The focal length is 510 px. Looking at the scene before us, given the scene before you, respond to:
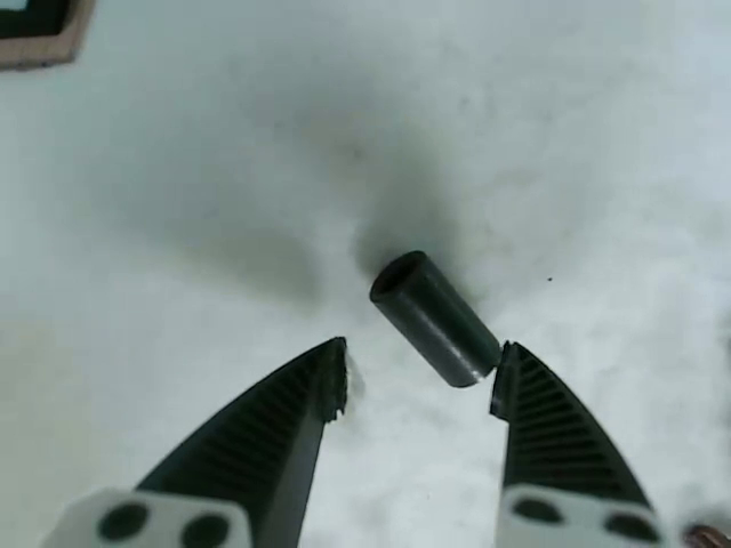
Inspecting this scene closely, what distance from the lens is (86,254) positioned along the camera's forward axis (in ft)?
0.370

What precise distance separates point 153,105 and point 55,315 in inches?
2.02

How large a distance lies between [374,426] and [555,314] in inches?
2.39

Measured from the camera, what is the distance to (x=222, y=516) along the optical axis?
7.4 centimetres

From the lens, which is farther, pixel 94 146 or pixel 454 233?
pixel 454 233

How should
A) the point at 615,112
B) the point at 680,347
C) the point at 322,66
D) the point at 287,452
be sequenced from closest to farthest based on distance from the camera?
the point at 287,452
the point at 322,66
the point at 615,112
the point at 680,347

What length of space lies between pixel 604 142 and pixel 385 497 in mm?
117

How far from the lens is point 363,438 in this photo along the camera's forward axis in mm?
144

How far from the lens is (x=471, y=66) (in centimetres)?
12.2

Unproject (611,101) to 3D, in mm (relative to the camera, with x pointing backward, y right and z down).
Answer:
(-134, 61, -45)

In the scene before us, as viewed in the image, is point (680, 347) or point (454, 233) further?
point (680, 347)

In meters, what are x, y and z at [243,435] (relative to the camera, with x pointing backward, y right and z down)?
(-0.094, -0.024, 0.029)

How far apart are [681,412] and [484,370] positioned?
8.8cm

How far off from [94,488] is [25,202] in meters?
0.072

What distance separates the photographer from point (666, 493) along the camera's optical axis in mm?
180

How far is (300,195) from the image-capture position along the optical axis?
121 mm

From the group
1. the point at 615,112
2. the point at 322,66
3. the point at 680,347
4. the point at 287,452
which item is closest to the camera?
the point at 287,452

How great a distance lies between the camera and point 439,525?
16.0 cm

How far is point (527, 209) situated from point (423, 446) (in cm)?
7.3

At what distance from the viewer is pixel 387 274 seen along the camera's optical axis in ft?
0.420

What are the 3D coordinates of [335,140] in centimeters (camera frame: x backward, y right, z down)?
(-11.9, -1.0, -3.1)

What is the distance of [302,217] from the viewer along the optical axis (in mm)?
122

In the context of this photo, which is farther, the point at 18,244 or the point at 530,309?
the point at 530,309
